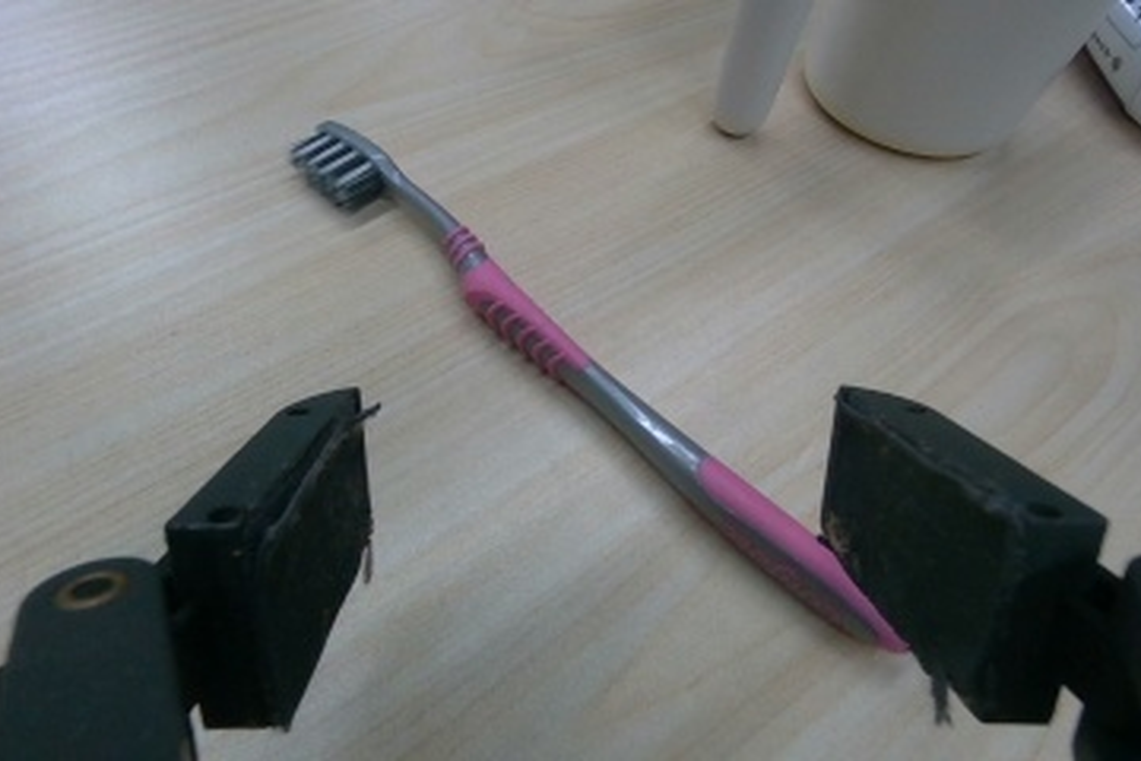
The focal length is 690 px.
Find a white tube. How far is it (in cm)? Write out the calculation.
Pixel: (755, 90)
Endpoints: (728, 54), (785, 73)
Size in pixels = √((785 − 728)² + (73 − 54)²) = 60 px
True size ≈ 1.7 cm
Distance = focal length × true size ÷ size in pixels = 690 × 1.7 ÷ 60 = 19.6 cm
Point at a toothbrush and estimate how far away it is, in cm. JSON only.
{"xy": [340, 163], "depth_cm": 17.8}
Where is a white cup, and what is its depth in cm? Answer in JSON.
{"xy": [930, 71], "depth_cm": 19.2}
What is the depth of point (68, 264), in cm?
16.1
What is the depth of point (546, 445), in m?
0.14
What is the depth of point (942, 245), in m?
0.19
